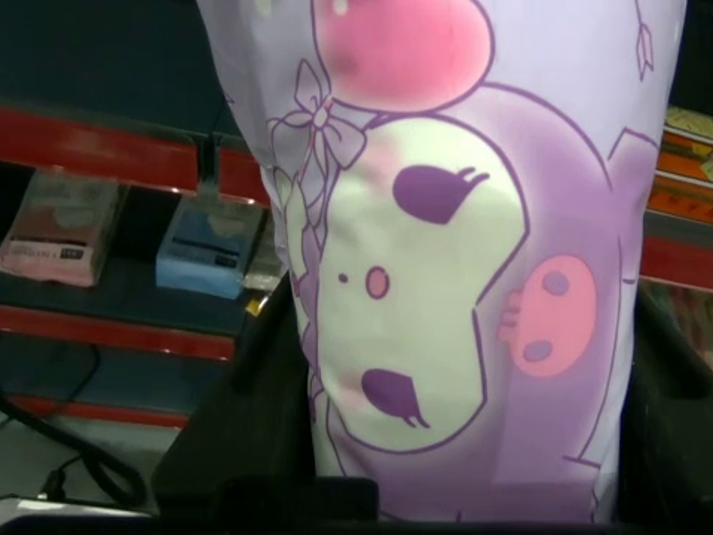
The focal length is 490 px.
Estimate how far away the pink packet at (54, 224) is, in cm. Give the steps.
True span ≈ 12.6 cm
Endpoints: (17, 214), (107, 240)
Span in the image = sqrt((107 - 17)^2 + (240 - 214)^2) = 94 px
Depth = focal length * true span / span in the image = 490 * 12.6 / 94 = 65.7 cm
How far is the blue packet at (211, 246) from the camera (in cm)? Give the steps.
True span ≈ 12.0 cm
Endpoints: (165, 236), (249, 255)
Span in the image = sqrt((249 - 165)^2 + (255 - 236)^2) = 86 px
Depth = focal length * true span / span in the image = 490 * 12.0 / 86 = 68.4 cm
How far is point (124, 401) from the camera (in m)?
0.99
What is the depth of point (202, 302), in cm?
70.8
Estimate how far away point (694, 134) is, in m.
0.38
